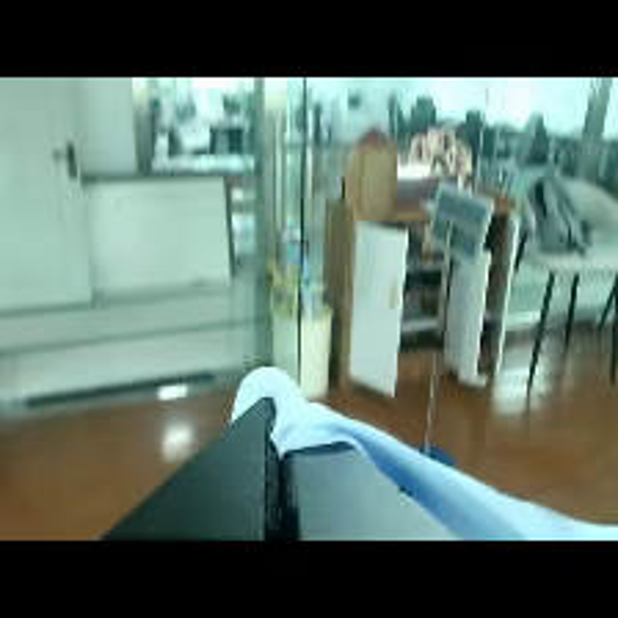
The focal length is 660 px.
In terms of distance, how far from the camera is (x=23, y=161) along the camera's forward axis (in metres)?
2.15

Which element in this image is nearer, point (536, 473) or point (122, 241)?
point (536, 473)

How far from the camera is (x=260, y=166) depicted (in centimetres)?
240.5

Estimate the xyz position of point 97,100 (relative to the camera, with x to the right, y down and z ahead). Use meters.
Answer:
(-0.623, -0.723, 2.177)

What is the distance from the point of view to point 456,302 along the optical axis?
2.80 m

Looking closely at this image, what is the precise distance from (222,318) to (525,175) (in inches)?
62.09

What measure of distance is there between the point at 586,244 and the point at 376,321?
1156mm

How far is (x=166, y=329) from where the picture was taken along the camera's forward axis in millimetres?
2541

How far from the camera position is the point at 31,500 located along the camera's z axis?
1.92m

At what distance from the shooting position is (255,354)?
2.63 metres

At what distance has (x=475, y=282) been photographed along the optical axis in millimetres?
2715

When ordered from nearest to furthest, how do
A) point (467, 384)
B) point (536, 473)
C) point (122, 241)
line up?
1. point (536, 473)
2. point (122, 241)
3. point (467, 384)

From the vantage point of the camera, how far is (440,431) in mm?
2356

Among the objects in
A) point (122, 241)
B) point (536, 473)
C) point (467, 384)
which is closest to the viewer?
point (536, 473)

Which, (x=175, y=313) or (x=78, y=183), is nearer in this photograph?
(x=78, y=183)

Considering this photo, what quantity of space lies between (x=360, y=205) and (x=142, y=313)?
35.91 inches

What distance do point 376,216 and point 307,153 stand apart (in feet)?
1.18

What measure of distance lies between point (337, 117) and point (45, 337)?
1382 millimetres

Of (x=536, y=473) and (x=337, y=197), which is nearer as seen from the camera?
(x=536, y=473)

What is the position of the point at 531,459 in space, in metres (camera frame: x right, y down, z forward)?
(0.809, 0.463, 2.199)

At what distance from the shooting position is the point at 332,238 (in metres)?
2.55

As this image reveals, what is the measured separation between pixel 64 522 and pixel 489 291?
1969 mm

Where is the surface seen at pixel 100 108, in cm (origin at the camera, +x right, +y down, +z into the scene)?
(-61.7, -69.9, 218.8)
